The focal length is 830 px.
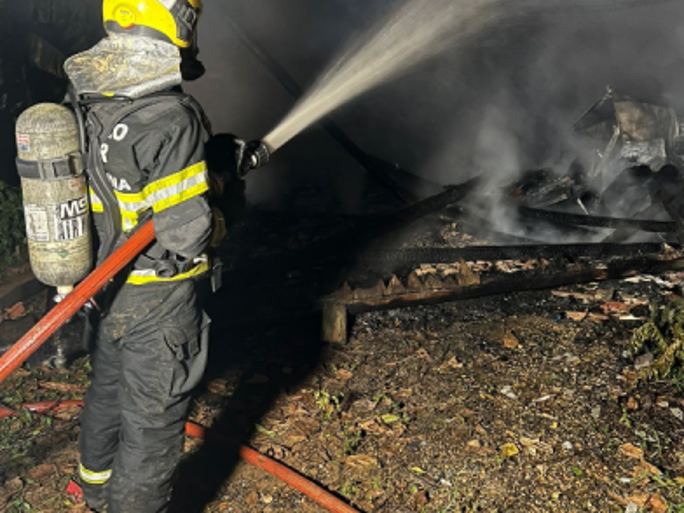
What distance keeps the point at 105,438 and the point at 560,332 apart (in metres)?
3.90

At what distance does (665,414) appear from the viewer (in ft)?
18.4

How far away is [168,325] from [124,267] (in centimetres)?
35

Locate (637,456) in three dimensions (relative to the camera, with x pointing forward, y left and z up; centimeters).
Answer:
(518, -183, -124)

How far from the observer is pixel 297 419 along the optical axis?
5.69 m

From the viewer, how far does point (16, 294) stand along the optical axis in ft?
22.7

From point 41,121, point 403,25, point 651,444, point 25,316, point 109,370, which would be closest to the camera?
point 41,121

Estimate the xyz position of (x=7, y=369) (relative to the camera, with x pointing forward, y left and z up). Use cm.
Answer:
(306, 121, -40)

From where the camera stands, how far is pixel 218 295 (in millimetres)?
7552

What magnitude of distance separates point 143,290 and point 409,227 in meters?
5.65

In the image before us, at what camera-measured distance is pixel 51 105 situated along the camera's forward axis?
12.4ft

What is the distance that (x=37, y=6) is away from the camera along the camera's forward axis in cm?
798

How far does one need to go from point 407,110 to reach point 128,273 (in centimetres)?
771

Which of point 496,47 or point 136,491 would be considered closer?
point 136,491

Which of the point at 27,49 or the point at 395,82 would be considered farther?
the point at 395,82

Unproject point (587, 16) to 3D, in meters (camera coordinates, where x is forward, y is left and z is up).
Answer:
(10.97, -3.27, 3.20)

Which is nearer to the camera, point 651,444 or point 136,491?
point 136,491

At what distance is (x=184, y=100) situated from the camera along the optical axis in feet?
12.5

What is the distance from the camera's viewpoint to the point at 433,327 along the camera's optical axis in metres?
7.04

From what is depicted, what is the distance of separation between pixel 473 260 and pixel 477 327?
1386 millimetres

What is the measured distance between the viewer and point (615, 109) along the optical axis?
9.93 metres

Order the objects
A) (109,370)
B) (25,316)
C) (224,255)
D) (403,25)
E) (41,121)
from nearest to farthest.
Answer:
(41,121) → (109,370) → (25,316) → (224,255) → (403,25)

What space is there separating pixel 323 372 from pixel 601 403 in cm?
201
